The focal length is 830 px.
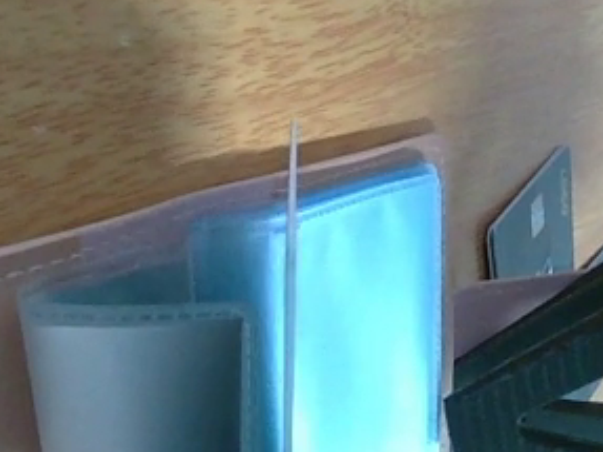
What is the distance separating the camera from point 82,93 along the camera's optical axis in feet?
0.36

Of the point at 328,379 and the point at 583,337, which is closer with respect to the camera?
the point at 328,379

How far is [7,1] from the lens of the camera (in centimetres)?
9.9

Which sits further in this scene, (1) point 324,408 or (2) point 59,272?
(1) point 324,408

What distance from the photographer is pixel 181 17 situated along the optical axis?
0.400ft

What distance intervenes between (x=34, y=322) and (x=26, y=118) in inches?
1.01

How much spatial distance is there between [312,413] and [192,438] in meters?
0.04

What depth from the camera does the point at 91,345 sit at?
98mm

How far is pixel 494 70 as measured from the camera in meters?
0.20

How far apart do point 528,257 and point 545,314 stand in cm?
4.6

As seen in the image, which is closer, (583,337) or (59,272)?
(59,272)

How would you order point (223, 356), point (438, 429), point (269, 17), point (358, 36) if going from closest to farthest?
point (223, 356), point (269, 17), point (358, 36), point (438, 429)

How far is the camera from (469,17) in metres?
0.19

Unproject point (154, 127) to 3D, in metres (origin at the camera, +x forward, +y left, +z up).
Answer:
(0.121, 0.022, 0.014)

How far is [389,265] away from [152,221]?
0.05m

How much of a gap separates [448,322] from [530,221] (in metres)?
0.05

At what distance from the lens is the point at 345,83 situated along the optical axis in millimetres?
156

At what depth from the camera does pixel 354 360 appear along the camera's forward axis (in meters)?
0.15

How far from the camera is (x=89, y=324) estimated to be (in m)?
0.10

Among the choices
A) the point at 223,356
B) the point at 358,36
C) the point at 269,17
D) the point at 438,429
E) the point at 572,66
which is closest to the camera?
the point at 223,356

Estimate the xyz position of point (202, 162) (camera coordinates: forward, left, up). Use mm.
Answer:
(129, 16, 10)

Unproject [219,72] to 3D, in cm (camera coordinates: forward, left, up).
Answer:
(12.9, 1.3, 2.4)
